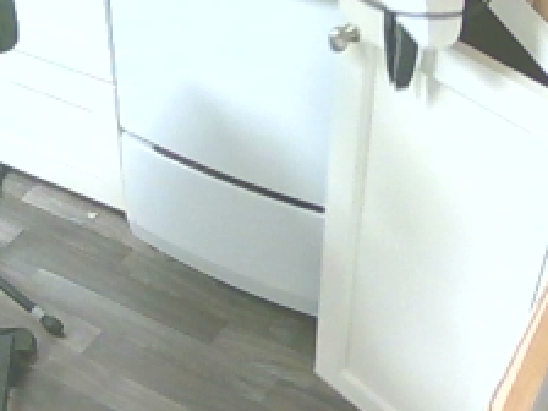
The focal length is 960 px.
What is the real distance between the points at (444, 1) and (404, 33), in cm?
10.5
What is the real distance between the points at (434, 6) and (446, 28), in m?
0.029
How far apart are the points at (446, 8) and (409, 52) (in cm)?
12.5
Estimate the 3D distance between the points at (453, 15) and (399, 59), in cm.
12.6
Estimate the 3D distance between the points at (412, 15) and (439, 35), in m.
0.041
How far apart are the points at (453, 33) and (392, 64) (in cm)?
13.0
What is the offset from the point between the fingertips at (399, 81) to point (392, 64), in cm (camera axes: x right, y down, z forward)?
-1.0, -1.8, -2.0
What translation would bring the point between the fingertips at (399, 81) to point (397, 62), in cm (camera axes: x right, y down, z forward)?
-0.6, -2.0, -3.2
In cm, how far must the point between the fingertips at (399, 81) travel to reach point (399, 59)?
4.0
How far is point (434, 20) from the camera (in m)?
0.939
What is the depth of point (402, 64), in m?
1.064
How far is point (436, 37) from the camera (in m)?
0.949
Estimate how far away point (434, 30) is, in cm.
94.4
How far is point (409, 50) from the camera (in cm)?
105.2
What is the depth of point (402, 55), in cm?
105.3
